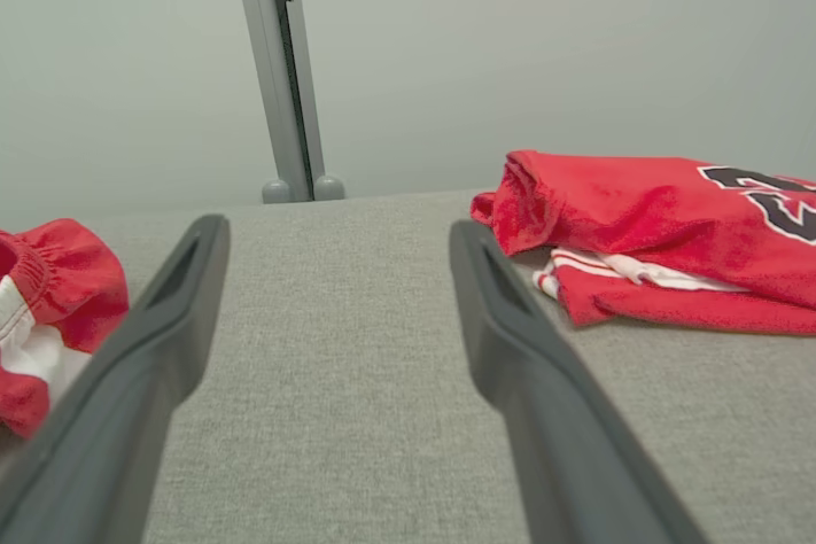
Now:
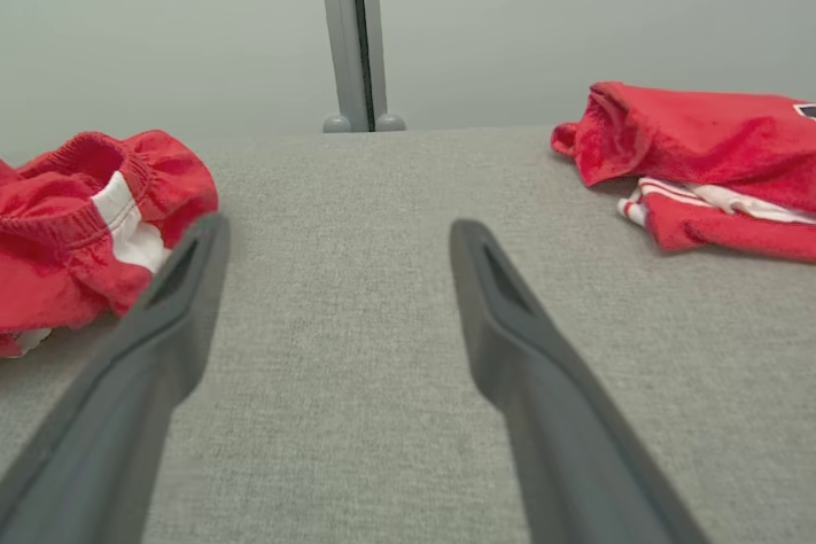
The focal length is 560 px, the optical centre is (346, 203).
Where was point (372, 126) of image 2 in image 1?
[310, 190]
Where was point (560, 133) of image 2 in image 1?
[479, 202]
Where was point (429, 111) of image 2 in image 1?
[366, 173]
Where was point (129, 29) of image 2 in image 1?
[58, 100]
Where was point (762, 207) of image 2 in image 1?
[669, 275]
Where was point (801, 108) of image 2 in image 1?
[705, 170]
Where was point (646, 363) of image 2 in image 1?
hidden
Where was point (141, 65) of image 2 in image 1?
[72, 136]
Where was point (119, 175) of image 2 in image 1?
[9, 279]
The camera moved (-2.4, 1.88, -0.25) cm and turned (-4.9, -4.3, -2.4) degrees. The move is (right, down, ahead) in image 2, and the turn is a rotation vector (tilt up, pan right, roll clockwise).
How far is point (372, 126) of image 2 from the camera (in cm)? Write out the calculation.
Match in image 1: (310, 190)
Lens distortion: small
Without the rotation = (310, 190) rotated by (4.9, 4.3, 2.4) degrees = (354, 141)
Shift in x = 354 - 372 = -18 px
Pixels from centre = 354 - 346 = 8 px
Depth = (focal length * move right - pixels from centre * move ahead) / shift = (560 * (-2.4) - 8 * (-0.25)) / (-18) = (-1344 - (-2)) / (-18) = -1342 / (-18) = 74.6 cm
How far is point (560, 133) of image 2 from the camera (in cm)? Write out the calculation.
Match in image 1: (479, 202)
Lens distortion: small
Without the rotation = (479, 202) rotated by (4.9, 4.3, 2.4) degrees = (526, 160)
Shift in x = 526 - 560 = -34 px
Pixels from centre = 526 - 346 = 180 px
Depth = (focal length * move right - pixels from centre * move ahead) / shift = (560 * (-2.4) - 180 * (-0.25)) / (-34) = (-1344 - (-45)) / (-34) = -1299 / (-34) = 38.2 cm
